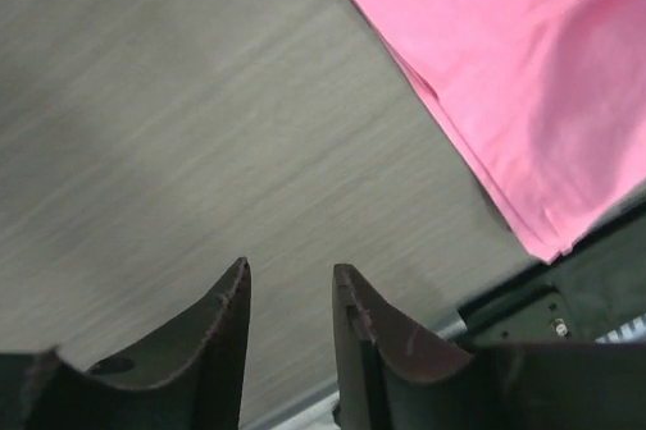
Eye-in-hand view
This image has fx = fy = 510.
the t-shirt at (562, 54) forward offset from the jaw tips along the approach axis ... 5.8 inches
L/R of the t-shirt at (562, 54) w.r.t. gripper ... right
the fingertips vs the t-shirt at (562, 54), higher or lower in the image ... lower
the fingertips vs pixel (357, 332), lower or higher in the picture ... higher
